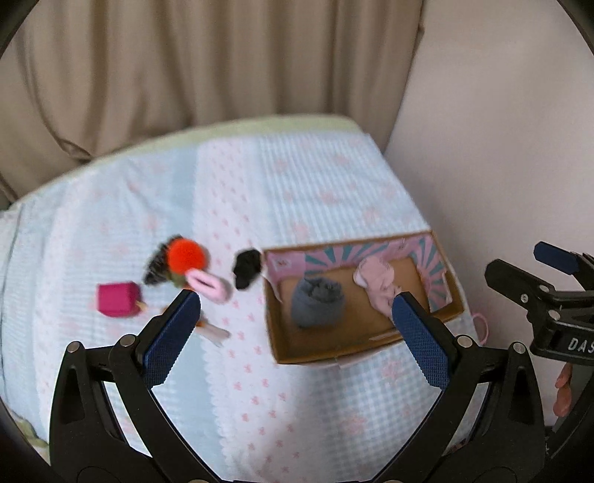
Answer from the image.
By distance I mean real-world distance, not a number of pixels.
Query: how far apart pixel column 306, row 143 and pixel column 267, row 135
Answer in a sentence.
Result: Pixel column 267, row 135 lies at a distance from pixel column 306, row 143 of about 11.0 cm.
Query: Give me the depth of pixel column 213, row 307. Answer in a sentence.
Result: Pixel column 213, row 307 sits 35.1 cm from the camera.
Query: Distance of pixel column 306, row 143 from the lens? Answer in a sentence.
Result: In this image, the depth of pixel column 306, row 143 is roughly 57.8 cm.
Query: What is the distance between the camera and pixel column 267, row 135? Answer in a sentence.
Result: Seen from the camera, pixel column 267, row 135 lies at a depth of 58.4 cm.
